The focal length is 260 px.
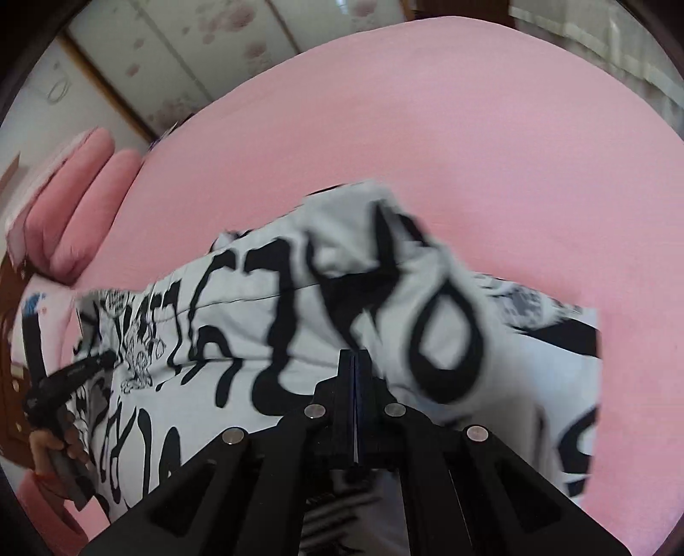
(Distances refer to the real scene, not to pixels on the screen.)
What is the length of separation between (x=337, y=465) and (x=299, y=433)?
0.015 metres

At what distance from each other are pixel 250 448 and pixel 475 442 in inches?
2.67

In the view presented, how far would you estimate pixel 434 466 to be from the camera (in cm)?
5.5

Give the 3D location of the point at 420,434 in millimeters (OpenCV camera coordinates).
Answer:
(21, 43, 68)

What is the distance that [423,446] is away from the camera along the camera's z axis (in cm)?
6.3

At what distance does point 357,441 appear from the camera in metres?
0.071

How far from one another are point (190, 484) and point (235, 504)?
14mm

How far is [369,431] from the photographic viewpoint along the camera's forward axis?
0.075 m

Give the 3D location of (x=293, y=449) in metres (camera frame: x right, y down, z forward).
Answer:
(-0.015, 0.044, 0.063)

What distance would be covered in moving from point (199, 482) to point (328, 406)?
51 mm

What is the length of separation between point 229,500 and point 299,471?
0.021 meters

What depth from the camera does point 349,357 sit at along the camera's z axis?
11.3 cm

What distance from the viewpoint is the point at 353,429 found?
75mm

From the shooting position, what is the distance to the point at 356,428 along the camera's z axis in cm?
7.6

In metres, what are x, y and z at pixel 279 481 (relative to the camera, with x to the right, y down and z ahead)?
(-0.017, 0.046, 0.050)

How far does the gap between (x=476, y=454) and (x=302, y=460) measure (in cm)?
4.9

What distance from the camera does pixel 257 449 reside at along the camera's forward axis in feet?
0.215

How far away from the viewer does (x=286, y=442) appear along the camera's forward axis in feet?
0.215
